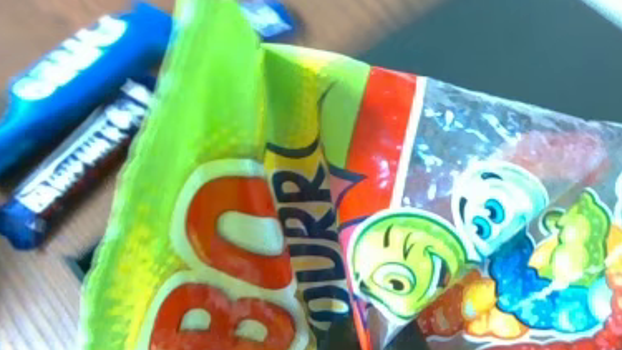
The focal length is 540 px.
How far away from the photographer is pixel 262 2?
1.422 feet

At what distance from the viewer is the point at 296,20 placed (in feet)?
1.494

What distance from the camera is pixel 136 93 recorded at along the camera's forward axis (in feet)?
1.290

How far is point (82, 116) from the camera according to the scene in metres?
0.396

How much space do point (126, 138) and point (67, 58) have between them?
2.83 inches

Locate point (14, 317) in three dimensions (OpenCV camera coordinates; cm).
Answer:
(-18.2, 8.8, 35.3)

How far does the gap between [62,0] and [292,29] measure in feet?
0.664

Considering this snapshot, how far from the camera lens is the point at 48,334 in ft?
1.139

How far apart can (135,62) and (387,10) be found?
210mm

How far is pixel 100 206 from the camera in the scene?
0.384m

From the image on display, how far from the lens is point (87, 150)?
376 millimetres

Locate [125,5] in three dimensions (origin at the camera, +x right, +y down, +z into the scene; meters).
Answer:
(-0.155, -0.143, 0.466)

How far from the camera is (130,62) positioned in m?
0.402

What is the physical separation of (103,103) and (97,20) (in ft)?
0.326

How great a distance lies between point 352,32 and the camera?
0.448 m

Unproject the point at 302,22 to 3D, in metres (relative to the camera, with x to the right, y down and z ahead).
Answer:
(-0.006, -0.129, 0.454)
